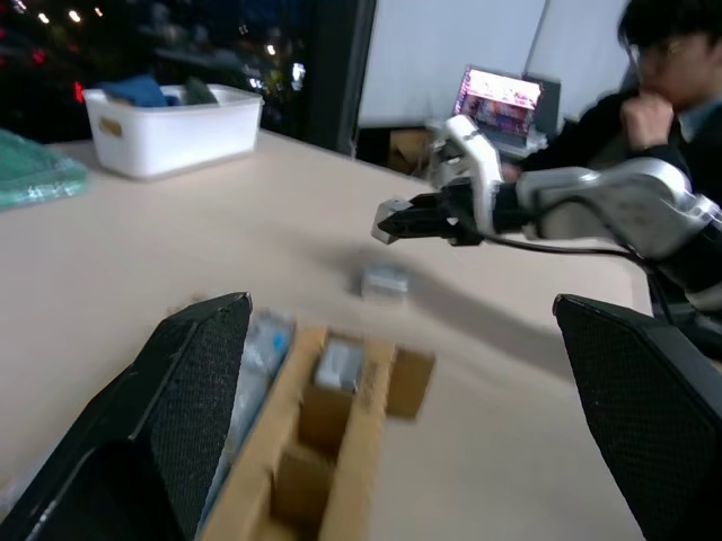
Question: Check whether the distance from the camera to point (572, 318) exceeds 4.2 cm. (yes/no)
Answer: yes

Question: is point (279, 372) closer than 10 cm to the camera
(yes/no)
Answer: no

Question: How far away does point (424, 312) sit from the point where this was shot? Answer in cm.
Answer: 39.7

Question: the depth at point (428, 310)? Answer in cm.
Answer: 40.2

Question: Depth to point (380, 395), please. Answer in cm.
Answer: 23.0

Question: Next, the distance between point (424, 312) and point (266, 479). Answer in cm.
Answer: 24.0

